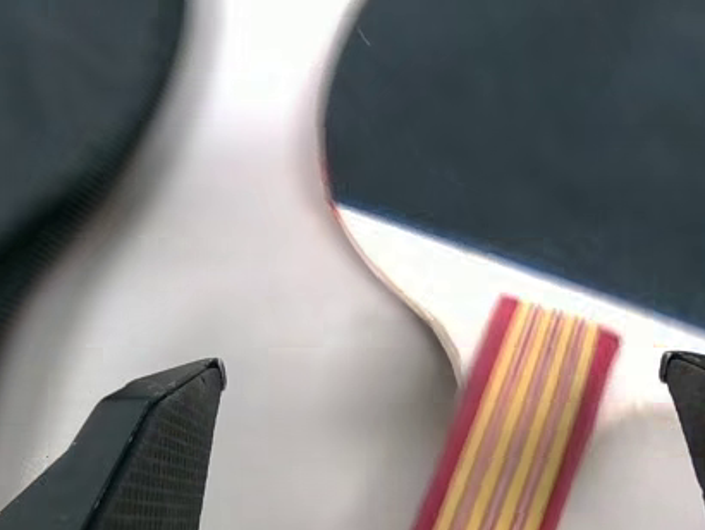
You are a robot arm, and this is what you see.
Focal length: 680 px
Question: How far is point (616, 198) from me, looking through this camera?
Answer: About 15.2 centimeters from the camera.

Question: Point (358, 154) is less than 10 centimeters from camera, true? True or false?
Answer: False

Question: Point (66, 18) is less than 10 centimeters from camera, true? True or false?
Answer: False

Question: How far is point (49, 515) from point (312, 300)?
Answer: approx 9.8 centimeters

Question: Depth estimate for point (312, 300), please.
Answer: I'd estimate 15.7 centimeters.

